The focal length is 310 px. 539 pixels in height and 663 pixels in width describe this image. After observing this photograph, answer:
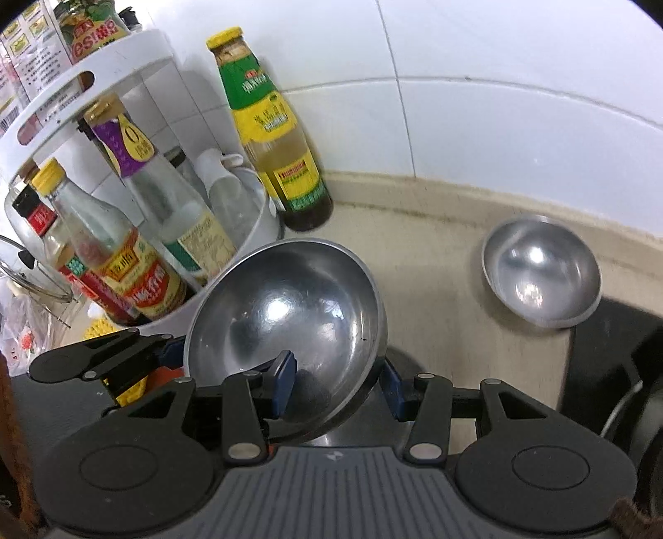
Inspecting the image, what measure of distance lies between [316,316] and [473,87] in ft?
0.781

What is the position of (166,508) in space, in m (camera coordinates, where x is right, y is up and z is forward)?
(-0.028, -0.037, 0.036)

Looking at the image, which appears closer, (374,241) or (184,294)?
(184,294)

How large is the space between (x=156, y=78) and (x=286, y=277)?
0.477 m

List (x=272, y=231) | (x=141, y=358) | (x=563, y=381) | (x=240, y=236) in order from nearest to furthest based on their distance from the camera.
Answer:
(x=141, y=358) → (x=563, y=381) → (x=240, y=236) → (x=272, y=231)

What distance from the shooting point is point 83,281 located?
266mm

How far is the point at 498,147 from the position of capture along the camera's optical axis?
0.806 feet

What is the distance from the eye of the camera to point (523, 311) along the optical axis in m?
0.221

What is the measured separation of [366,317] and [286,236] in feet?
0.926

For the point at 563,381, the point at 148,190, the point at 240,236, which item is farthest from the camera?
the point at 240,236

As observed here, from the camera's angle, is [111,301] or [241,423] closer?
[241,423]

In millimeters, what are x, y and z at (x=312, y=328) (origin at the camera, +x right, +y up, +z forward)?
(-11, -21, 167)

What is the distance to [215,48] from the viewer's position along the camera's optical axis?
21.2 cm

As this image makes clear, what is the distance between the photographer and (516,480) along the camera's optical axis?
0.043 metres

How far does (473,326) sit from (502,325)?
27 mm

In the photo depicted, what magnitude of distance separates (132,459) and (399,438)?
0.674 feet

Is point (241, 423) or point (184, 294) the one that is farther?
point (184, 294)

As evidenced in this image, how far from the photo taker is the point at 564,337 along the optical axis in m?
0.218

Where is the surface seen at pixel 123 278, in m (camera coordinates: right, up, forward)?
(-0.199, 0.010, 0.245)

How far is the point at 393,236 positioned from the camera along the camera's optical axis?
34.6 centimetres

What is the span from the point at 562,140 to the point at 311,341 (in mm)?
273

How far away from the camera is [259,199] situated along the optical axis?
37.1cm

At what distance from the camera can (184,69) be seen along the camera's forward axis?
1.082 feet
